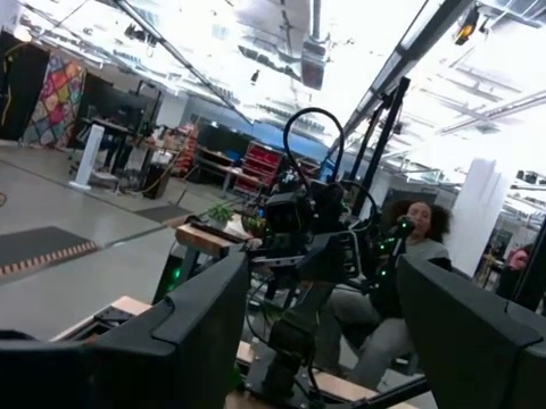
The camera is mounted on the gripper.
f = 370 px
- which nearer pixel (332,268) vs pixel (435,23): Pixel (332,268).
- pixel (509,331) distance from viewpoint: 0.060 m.
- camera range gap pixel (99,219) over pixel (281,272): 3.875 m.
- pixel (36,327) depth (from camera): 2.165 m.
